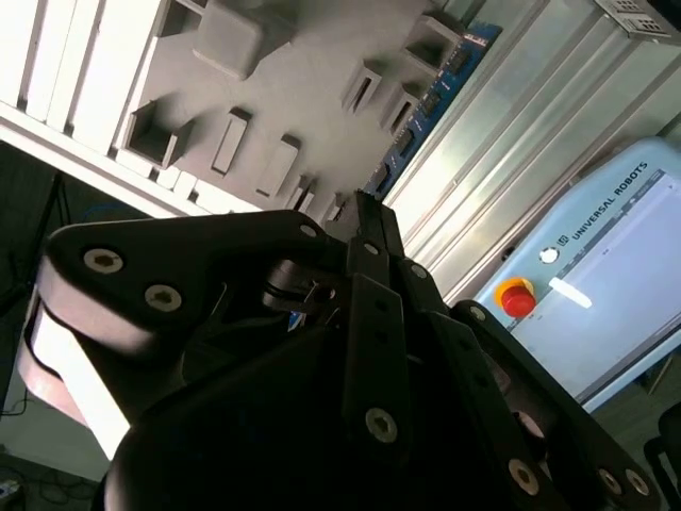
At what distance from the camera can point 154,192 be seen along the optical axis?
1.313 feet

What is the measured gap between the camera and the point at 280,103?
0.346 meters

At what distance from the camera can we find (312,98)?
344 millimetres

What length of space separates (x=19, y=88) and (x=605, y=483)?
0.461 m

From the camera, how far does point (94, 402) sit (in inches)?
2.81

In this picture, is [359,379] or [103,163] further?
[103,163]

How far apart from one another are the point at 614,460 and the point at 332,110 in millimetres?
311

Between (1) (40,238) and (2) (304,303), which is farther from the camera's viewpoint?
(1) (40,238)

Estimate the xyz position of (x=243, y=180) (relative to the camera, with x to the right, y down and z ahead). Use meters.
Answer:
(-0.087, -0.065, 0.383)

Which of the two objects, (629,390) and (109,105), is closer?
(109,105)

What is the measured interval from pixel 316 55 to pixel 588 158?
0.251 meters

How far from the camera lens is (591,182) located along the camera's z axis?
34.3cm

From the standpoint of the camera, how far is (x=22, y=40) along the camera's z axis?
333mm

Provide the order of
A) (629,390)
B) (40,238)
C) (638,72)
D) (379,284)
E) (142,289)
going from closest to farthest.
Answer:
(142,289) → (379,284) → (638,72) → (40,238) → (629,390)

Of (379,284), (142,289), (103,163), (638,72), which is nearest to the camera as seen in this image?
(142,289)

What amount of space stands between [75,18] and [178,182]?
5.76 inches

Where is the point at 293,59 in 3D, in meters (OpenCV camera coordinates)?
(-0.036, -0.151, 0.328)

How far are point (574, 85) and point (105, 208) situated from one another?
1.347 metres

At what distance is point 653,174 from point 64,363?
41.4 centimetres

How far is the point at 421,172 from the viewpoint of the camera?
38.1cm

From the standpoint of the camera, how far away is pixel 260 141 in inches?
14.31

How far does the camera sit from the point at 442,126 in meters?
0.358

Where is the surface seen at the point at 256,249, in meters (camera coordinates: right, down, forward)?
(-0.020, -0.001, 0.100)
